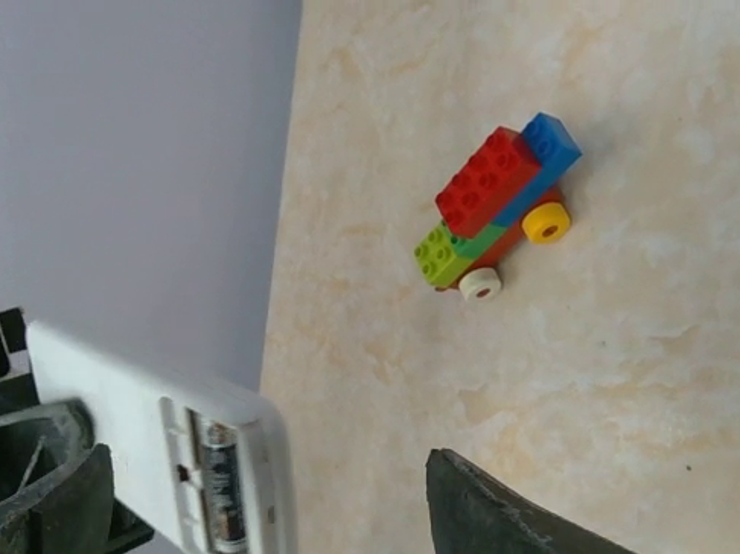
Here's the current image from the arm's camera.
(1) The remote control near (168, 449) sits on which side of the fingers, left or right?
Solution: Left.
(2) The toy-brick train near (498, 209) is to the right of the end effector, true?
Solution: Yes.
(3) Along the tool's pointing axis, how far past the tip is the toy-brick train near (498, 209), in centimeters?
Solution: 26.0 centimetres.
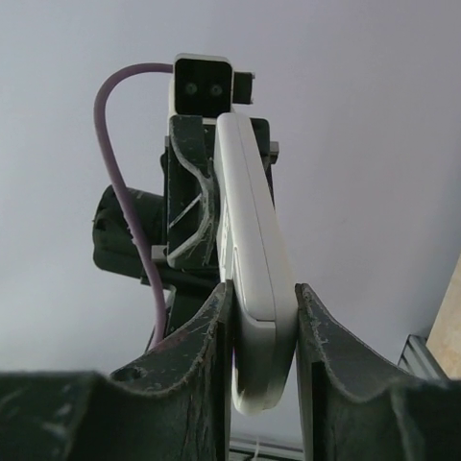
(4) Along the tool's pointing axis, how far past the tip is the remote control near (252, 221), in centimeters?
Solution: 1.2 centimetres.
